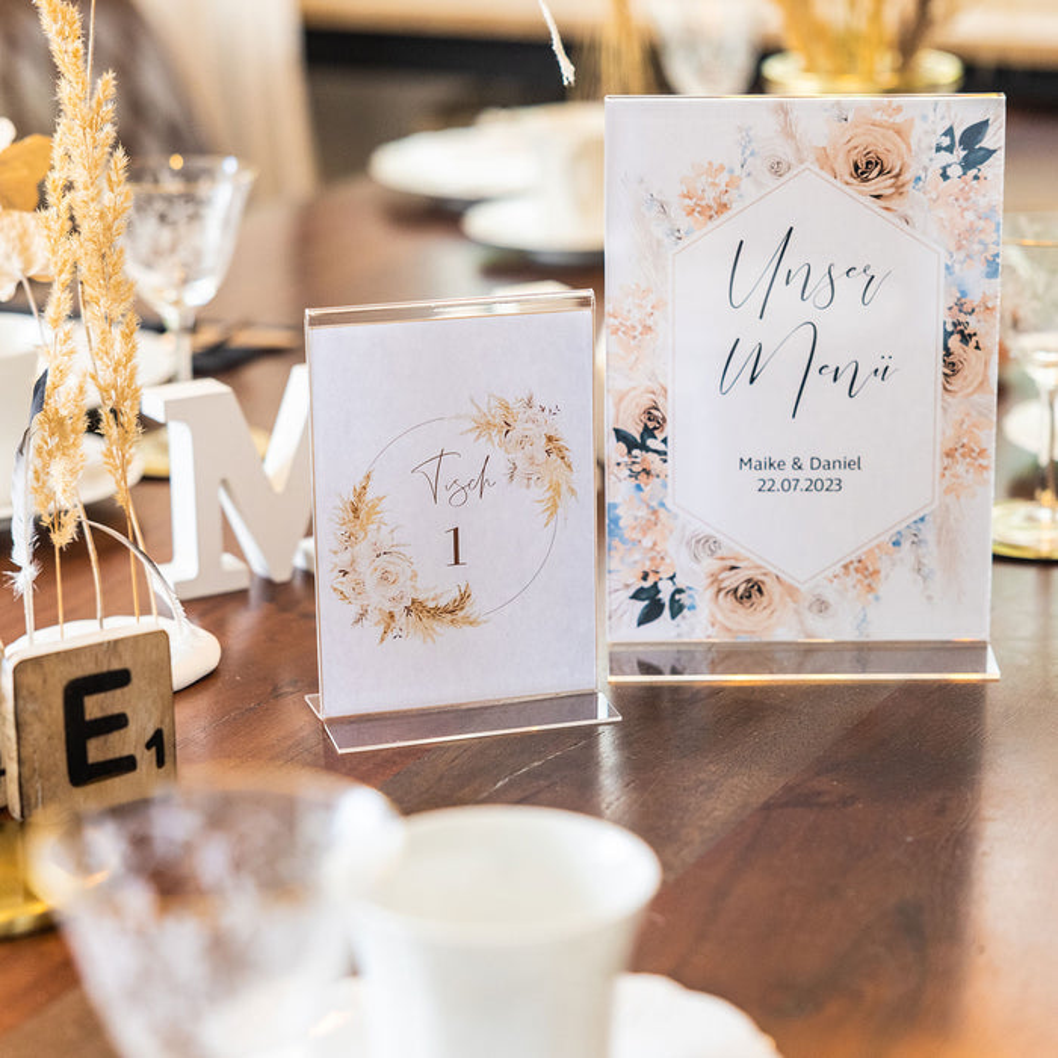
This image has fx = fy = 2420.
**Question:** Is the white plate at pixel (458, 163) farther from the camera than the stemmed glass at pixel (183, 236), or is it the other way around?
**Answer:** The farther one is the white plate.

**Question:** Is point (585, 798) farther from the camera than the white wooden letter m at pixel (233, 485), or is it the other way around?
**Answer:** The farther one is the white wooden letter m at pixel (233, 485).

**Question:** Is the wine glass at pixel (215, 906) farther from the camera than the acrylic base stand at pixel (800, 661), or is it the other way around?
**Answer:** The farther one is the acrylic base stand.

